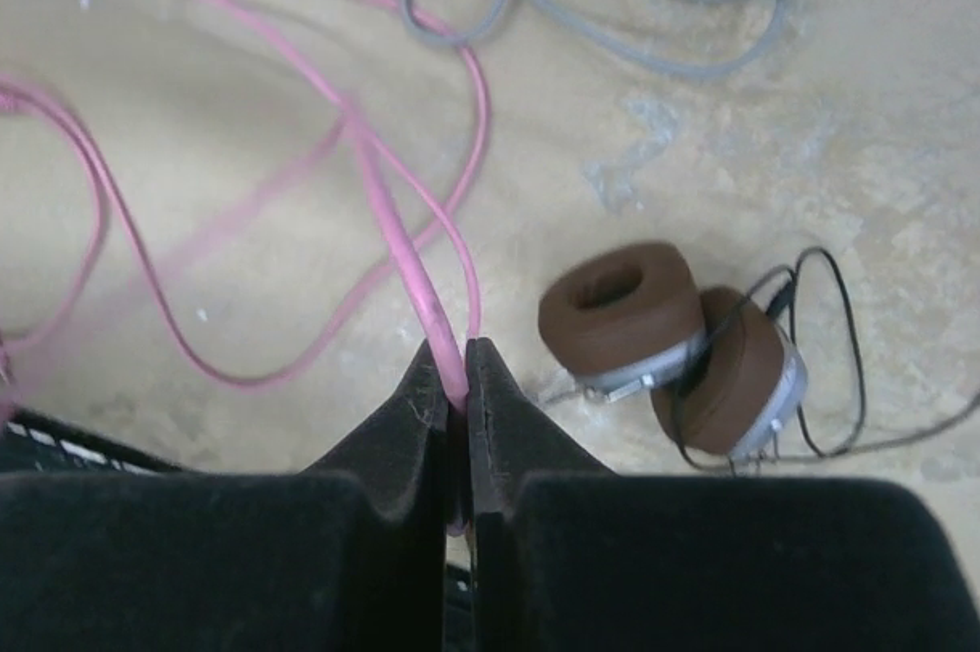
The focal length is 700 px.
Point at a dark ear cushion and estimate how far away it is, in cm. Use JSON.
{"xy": [620, 313], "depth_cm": 30.7}
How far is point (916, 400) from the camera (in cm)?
38.3
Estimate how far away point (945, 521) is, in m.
0.406
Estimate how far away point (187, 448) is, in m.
0.405
